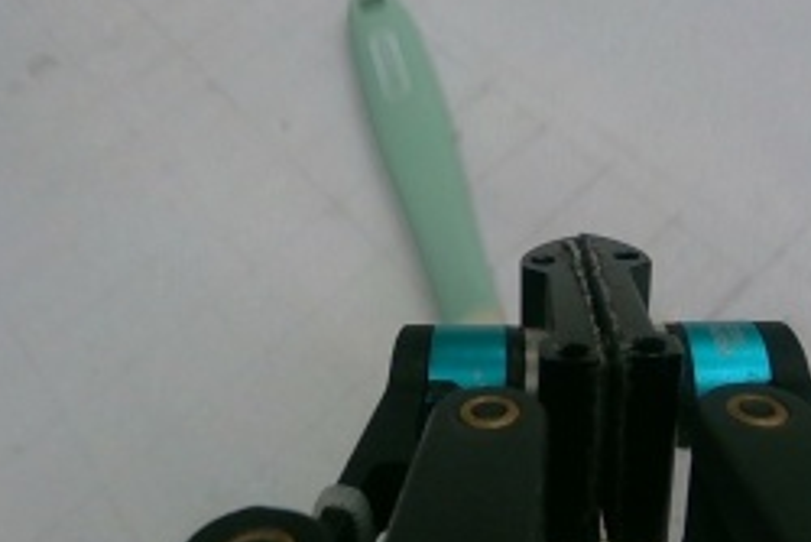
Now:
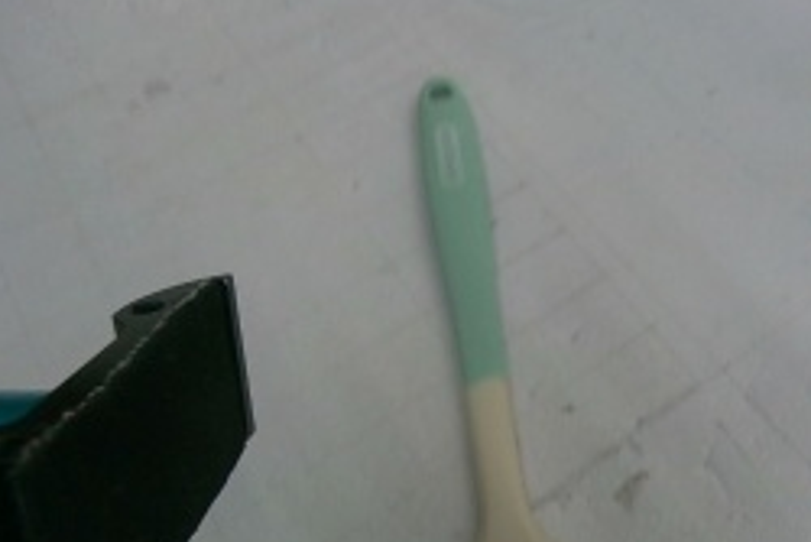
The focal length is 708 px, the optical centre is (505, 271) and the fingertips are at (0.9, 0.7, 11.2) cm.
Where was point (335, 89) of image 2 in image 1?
[249, 24]
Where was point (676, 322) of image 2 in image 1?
[704, 209]
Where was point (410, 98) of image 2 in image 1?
[338, 18]
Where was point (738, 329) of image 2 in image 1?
[785, 202]
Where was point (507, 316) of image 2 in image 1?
[489, 239]
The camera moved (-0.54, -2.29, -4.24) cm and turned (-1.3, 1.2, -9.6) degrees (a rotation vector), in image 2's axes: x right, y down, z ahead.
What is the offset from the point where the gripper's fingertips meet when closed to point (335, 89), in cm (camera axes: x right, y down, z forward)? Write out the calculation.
Match in image 1: (249, 24)
Lens distortion: small
Without the rotation = (249, 24) rotated by (1.3, -1.2, 9.6) degrees = (277, -37)
Shift in y = -37 - 89 = -126 px
Pixels from centre = -37 - 271 = -308 px
Depth = (focal length * move down - pixels from centre * move ahead) / shift = (708 * (-2.29) - (-308) * (-4.24)) / (-126) = (-1621.32 - 1305.92) / (-126) = -2927.24 / (-126) = 23.2 cm
Right of the camera = (x - centre x) * depth / focal length = (335 - 505) * 23.2 / 708 = -5.6 cm
Down from the camera = (y - centre y) * depth / focal length = (89 - 271) * 23.2 / 708 = -6.0 cm
Offset = (right, down, depth) - fingertips = (-5.6, -6.0, 23.2) - (0.9, 0.7, 11.2) = (-6.5, -6.7, 12.0) cm
Between the fingers? no
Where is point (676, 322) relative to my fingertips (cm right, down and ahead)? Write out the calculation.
Match in image 1: (704, 209)
Lens distortion: small
Without the rotation = (704, 209) rotated by (1.3, -1.2, 9.6) degrees = (697, 226)
Shift in y = 226 - 322 = -96 px
Pixels from centre = 226 - 271 = -45 px
Depth = (focal length * move down - pixels from centre * move ahead) / shift = (708 * (-2.29) - (-45) * (-4.24)) / (-96) = (-1621.32 - 190.8) / (-96) = -1812.12 / (-96) = 18.9 cm
Right of the camera = (x - centre x) * depth / focal length = (676 - 505) * 18.9 / 708 = 4.6 cm
Down from the camera = (y - centre y) * depth / focal length = (322 - 271) * 18.9 / 708 = 1.4 cm
Offset = (right, down, depth) - fingertips = (4.6, 1.4, 18.9) - (0.9, 0.7, 11.2) = (3.7, 0.7, 7.7) cm
Between the fingers? no
